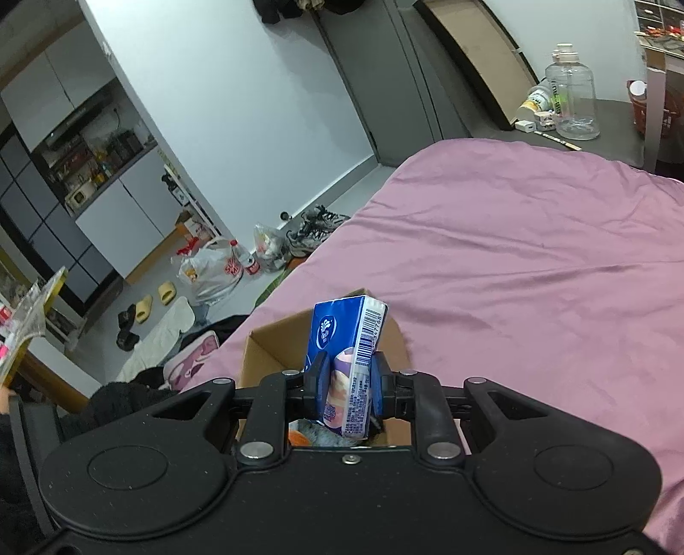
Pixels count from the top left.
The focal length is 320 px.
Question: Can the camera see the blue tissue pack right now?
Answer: Yes.

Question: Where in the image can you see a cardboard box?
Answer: (273, 346)

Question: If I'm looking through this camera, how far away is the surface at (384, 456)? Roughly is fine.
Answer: 6 centimetres.

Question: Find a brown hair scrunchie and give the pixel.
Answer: Can't see any brown hair scrunchie.

